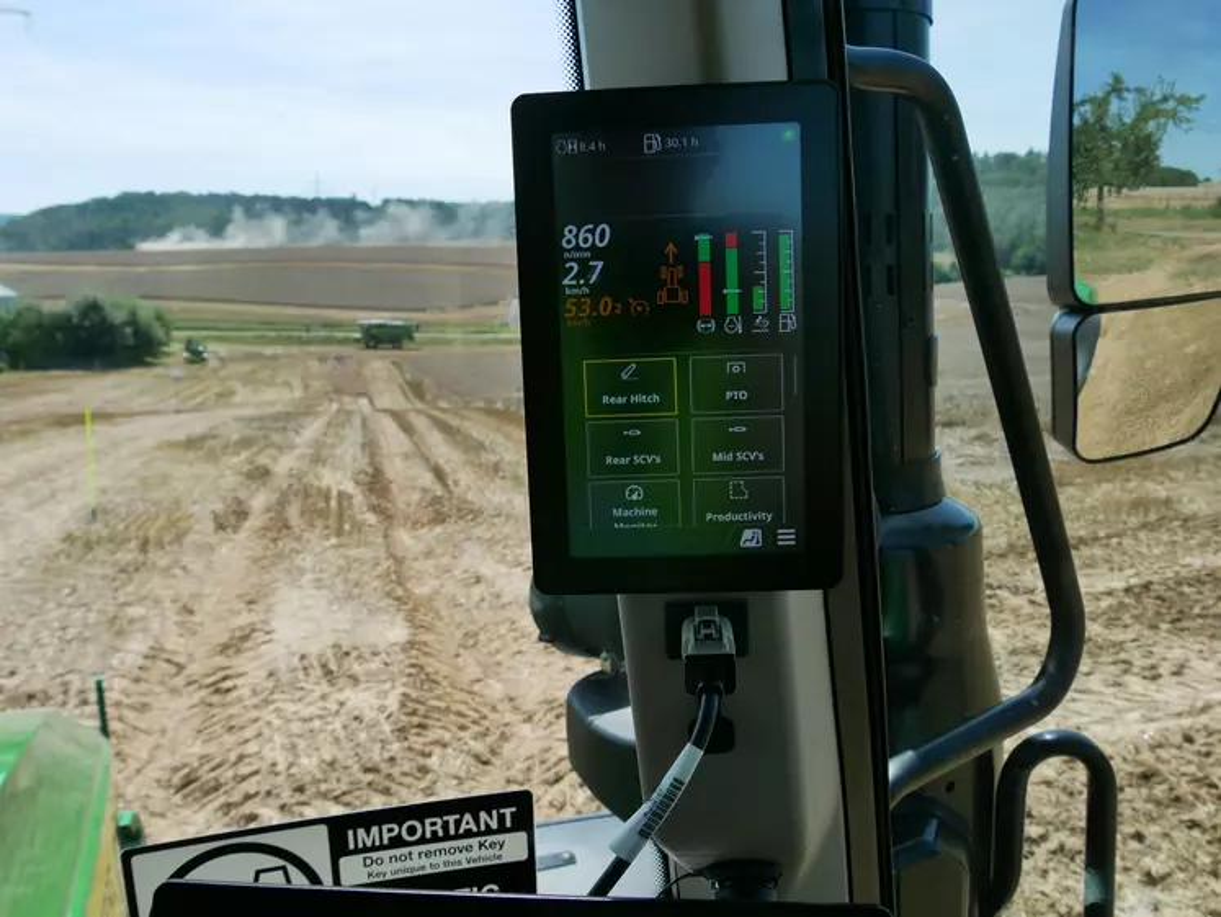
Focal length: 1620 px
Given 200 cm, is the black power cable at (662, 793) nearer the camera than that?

Yes

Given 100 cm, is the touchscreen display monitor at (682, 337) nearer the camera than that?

Yes

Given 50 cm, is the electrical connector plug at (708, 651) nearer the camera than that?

No

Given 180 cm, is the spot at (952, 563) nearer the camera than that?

Yes

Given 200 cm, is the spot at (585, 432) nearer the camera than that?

Yes

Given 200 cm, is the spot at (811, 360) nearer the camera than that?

Yes

